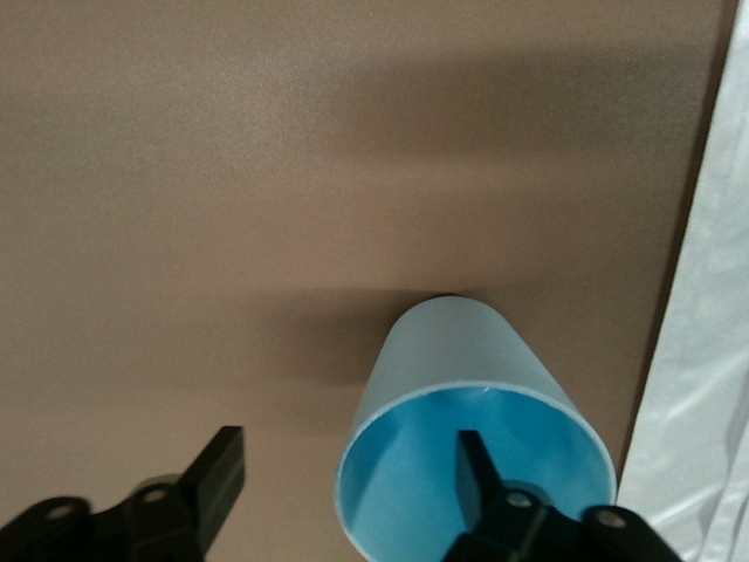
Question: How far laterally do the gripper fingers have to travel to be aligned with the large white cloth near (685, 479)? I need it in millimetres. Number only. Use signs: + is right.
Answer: 156

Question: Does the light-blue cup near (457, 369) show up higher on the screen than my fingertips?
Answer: yes

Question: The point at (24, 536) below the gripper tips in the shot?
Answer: yes

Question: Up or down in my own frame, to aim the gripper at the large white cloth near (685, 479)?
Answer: down

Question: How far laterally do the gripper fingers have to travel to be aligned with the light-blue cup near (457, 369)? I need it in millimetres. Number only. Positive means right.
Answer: 31

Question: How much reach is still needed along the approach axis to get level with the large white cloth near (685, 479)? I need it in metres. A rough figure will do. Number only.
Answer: 0.05

